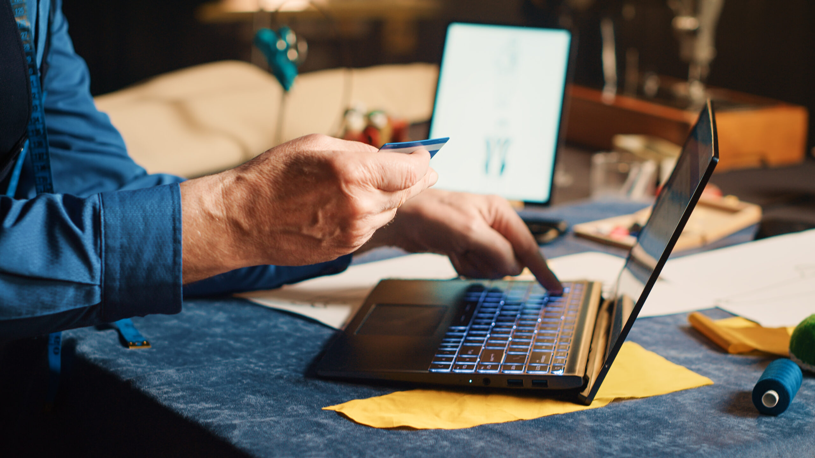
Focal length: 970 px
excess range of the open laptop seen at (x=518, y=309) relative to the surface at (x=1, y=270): 19.4cm
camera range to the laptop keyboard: 82.0cm
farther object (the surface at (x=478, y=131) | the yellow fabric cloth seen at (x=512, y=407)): the surface at (x=478, y=131)
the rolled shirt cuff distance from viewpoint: 70.2cm
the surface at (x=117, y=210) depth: 70.5cm
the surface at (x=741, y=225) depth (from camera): 122.5cm
